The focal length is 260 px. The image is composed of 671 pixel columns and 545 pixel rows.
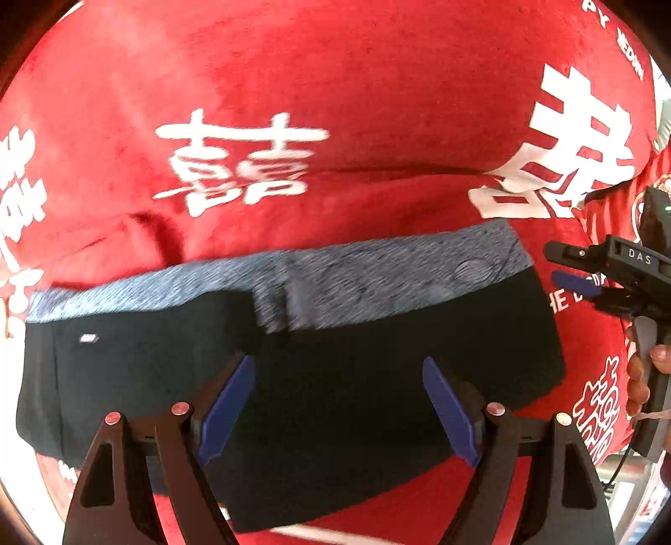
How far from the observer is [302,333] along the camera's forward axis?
17.0cm

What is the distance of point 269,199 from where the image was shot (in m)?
0.249

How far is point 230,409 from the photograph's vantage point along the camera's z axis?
8.6 centimetres

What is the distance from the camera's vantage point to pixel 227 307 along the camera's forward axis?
17.4 cm

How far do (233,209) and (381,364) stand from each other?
0.677 feet

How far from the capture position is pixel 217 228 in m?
0.240

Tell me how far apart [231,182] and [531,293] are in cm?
29.7

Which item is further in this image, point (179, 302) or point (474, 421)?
point (179, 302)

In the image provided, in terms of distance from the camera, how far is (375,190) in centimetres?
23.0

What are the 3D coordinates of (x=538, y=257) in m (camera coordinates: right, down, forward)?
(0.237, -0.030, 0.235)

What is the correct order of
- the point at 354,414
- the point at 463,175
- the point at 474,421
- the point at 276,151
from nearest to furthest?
the point at 474,421 < the point at 354,414 < the point at 276,151 < the point at 463,175

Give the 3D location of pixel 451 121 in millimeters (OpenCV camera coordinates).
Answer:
(100, -140, 177)

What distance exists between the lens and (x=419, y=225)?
231 mm

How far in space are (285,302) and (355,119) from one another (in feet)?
0.491

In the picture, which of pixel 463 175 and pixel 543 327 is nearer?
pixel 543 327

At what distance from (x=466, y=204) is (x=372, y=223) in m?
0.119

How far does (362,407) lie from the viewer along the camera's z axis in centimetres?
15.2
